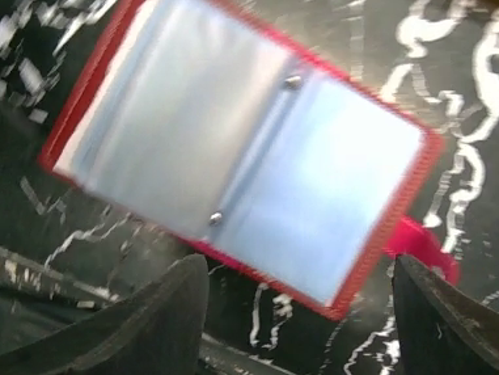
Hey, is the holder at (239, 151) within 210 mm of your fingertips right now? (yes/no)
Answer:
yes
